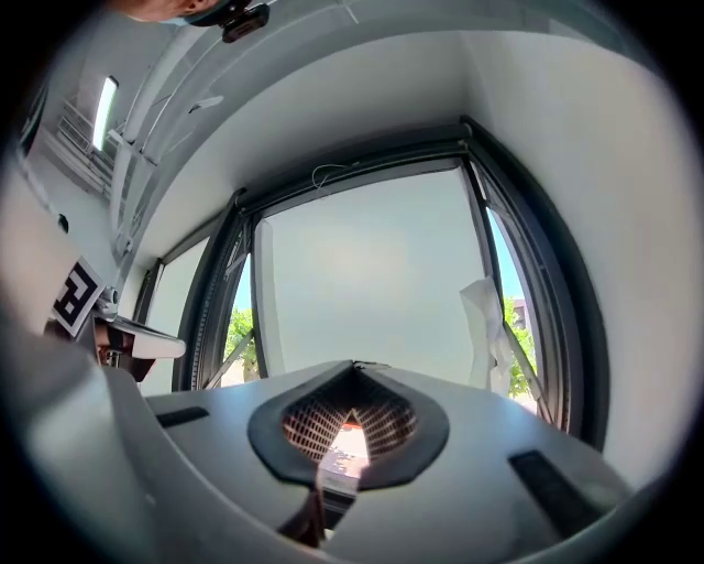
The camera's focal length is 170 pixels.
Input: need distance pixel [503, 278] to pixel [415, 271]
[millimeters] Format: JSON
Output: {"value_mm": 228}
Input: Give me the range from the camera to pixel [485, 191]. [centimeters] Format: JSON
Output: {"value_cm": 32.6}
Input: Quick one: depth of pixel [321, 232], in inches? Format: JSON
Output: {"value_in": 21.5}
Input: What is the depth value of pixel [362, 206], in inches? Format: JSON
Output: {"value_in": 20.0}
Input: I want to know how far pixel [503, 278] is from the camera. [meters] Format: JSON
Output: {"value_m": 0.321}
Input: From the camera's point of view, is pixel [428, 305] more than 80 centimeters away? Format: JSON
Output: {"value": false}
